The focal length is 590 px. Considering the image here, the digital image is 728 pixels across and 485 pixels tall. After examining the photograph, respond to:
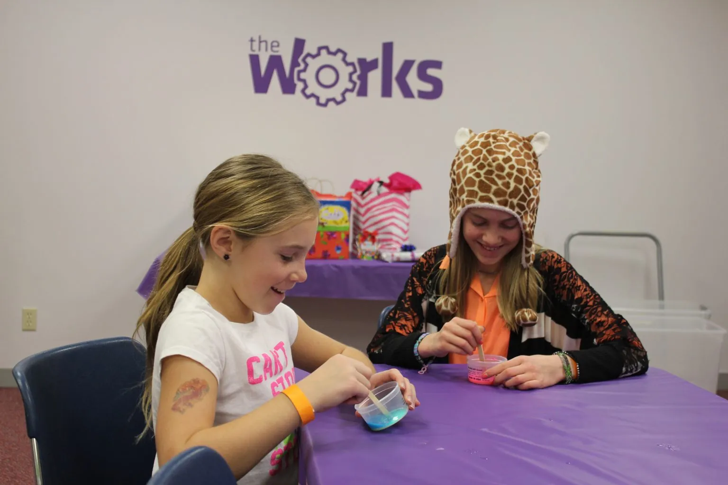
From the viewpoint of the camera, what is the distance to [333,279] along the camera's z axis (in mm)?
2975

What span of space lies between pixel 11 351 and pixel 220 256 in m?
2.95

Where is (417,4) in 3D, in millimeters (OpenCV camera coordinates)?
(308, -1375, 3398)

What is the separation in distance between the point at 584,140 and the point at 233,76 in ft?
6.86

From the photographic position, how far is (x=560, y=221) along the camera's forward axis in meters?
3.52

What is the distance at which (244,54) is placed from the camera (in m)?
3.38

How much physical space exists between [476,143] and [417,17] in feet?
6.56

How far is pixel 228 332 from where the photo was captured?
43.0 inches

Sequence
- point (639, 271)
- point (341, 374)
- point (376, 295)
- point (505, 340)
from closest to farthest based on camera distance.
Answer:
point (341, 374), point (505, 340), point (376, 295), point (639, 271)

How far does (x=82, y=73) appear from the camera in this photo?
3355 mm

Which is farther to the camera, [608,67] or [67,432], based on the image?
[608,67]

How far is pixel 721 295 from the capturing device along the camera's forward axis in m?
3.59

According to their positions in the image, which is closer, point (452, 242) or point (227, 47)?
point (452, 242)

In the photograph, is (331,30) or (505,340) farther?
(331,30)

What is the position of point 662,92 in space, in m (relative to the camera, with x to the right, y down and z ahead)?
(1.77, -0.89, 3.48)

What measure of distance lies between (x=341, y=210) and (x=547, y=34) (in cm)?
162

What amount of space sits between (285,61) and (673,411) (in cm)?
281

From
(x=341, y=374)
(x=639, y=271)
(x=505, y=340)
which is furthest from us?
(x=639, y=271)

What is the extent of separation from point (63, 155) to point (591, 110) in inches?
122

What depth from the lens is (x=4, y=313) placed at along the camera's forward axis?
3412 millimetres

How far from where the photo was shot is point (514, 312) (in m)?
1.65

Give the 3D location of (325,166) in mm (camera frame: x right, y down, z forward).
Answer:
(-228, -449, 3465)

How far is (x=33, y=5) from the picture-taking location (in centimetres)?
330
